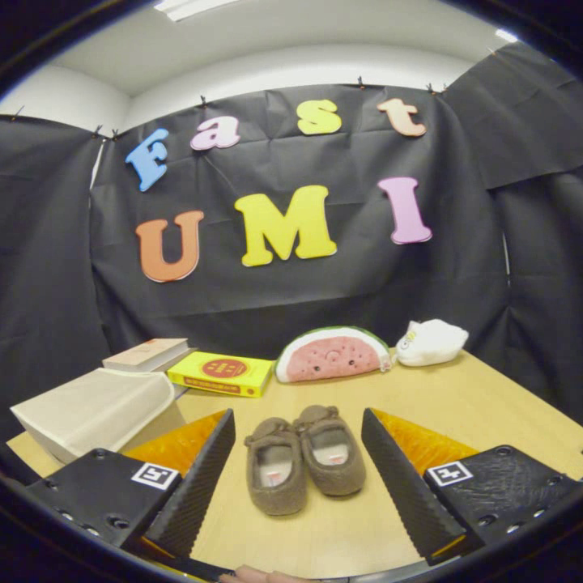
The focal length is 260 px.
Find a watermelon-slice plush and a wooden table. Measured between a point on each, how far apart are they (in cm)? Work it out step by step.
Watermelon-slice plush: at (333, 355), depth ≈ 63.1 cm
Wooden table: at (476, 405), depth ≈ 38.3 cm
Gap in the image plane ≈ 27.7 cm
Depth gap = 63.1 − 38.3 = 24.8 cm
Total distance = √(gap in the image plane² + depth gap²) = √(27.7² + 24.8²) = 37.2 cm
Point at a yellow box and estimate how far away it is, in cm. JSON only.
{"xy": [221, 373], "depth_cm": 61.8}
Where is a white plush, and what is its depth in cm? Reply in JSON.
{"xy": [430, 342], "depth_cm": 58.7}
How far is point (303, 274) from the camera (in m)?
0.947
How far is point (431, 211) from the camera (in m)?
0.890
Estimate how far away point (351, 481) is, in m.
0.226
